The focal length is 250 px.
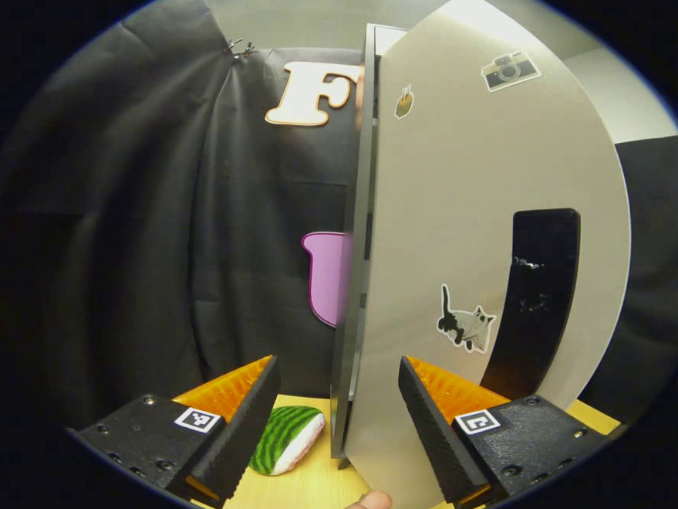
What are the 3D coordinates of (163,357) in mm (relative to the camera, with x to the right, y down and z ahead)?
(-427, 284, 437)

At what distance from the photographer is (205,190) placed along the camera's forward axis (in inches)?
21.81

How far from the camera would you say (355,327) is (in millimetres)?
281

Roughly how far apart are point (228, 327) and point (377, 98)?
683 millimetres

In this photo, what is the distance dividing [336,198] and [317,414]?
2.047 ft

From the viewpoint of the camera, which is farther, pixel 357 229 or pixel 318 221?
pixel 318 221

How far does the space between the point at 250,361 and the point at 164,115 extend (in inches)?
31.64

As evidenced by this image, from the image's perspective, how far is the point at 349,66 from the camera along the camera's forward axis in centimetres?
55.6

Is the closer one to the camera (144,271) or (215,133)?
(144,271)

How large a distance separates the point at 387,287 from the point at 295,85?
0.713m

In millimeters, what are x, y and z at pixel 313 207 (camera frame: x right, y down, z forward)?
(-65, -137, 618)

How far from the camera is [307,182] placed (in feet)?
1.995

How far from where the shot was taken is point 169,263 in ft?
1.559

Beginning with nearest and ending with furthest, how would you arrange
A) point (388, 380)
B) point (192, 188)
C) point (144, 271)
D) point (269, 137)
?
point (388, 380), point (144, 271), point (192, 188), point (269, 137)

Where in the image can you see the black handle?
[531,294]

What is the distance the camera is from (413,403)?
0.100 meters

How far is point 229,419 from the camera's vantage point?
6.9cm

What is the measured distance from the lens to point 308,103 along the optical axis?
0.569 m
